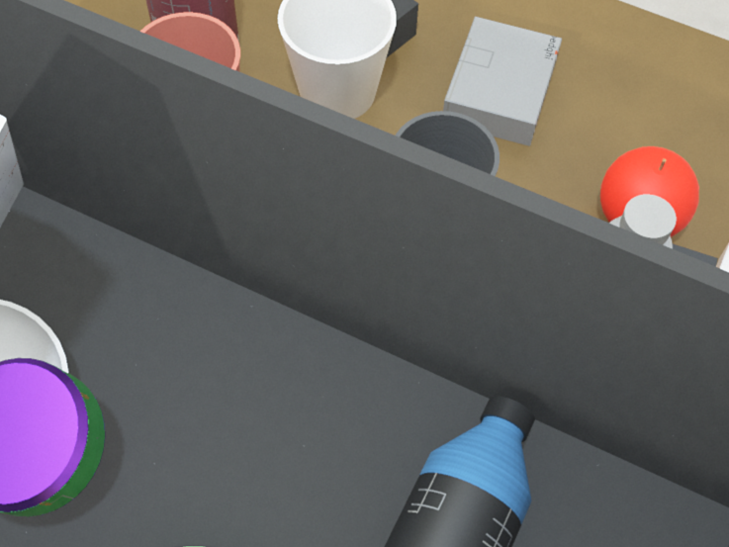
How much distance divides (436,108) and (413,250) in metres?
0.251

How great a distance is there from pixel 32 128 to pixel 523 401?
350 millimetres

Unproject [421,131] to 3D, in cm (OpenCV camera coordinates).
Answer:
(3.6, -9.0, 69.0)

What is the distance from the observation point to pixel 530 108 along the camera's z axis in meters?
0.779

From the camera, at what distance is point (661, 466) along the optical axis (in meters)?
0.661

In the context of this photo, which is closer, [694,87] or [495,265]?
[495,265]

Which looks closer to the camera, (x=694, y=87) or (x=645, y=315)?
(x=645, y=315)

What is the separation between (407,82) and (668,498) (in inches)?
14.01

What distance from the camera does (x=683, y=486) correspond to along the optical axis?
0.668m

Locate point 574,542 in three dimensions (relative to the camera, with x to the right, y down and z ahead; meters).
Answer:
(0.125, 0.160, 0.652)

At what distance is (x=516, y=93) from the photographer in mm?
785

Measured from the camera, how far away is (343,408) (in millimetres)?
691

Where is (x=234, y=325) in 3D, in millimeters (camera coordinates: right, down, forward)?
(-85, 34, 719)

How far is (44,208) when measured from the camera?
2.496 ft

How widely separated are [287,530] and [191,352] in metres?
0.134

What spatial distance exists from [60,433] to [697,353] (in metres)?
0.336

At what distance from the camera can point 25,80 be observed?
63.7 centimetres

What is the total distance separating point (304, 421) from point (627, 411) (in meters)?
0.198

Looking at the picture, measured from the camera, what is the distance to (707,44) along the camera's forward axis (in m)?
0.846

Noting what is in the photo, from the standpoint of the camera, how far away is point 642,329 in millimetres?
546
